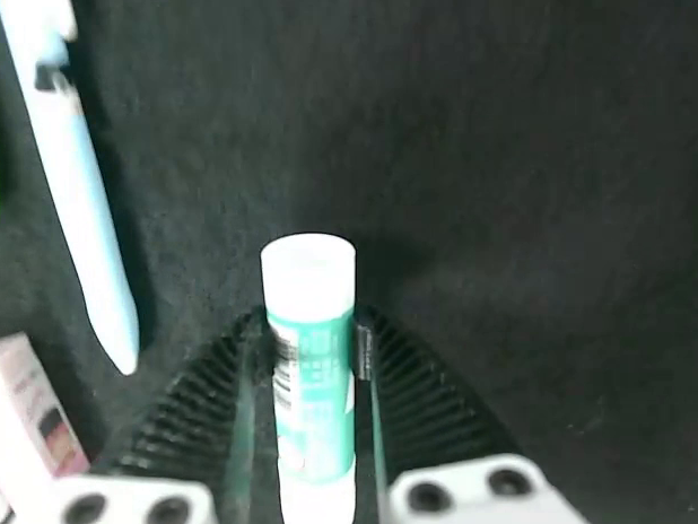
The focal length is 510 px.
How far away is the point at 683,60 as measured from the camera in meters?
0.120

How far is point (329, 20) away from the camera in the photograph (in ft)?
0.384

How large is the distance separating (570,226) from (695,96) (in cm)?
4.1

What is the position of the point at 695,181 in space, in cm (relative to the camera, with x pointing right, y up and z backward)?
(8.7, 2.0, -13.0)

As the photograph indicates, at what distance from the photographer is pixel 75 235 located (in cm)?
12.7

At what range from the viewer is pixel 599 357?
14.9 cm

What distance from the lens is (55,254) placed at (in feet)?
0.456

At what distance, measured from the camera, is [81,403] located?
157 millimetres

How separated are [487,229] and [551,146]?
0.084 ft

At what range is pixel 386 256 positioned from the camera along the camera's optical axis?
0.139 metres

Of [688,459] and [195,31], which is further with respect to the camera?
[688,459]

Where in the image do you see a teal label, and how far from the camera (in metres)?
(323, 399), 0.123 metres

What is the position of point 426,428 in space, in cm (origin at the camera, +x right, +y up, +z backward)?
(1.4, -2.9, -9.1)

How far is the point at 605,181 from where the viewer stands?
0.131m

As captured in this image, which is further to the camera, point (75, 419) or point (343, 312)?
point (75, 419)

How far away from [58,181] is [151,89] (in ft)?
0.102
